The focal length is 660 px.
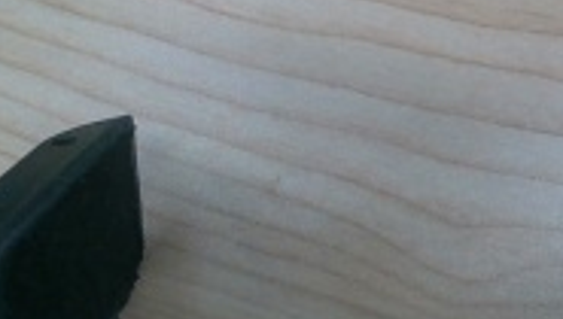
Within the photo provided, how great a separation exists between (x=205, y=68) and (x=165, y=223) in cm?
2.9

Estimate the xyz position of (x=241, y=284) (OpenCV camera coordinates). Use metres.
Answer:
(-0.006, 0.019, 0.103)

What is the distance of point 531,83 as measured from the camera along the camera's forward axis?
11.3cm

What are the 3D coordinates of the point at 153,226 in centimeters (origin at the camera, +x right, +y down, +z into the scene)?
(-2.0, 1.1, 10.8)

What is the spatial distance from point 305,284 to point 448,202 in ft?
0.086

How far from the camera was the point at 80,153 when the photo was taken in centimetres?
8.0

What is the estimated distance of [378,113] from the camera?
0.371 feet

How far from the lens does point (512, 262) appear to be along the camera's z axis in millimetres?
100

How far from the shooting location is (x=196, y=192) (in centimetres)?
11.0

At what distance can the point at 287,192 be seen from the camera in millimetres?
109

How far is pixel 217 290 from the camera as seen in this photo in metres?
0.103

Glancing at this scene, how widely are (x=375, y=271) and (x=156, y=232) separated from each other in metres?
0.035

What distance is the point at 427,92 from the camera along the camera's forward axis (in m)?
0.114

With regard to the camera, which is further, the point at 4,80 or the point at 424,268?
the point at 4,80

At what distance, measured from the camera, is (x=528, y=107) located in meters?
0.111

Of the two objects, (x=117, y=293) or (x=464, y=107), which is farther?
(x=464, y=107)

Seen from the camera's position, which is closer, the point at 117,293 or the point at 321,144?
the point at 117,293

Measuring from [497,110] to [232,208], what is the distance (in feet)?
0.157

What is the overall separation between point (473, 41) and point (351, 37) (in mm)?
22

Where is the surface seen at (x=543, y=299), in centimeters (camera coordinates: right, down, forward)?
(4.0, 2.1, 9.8)
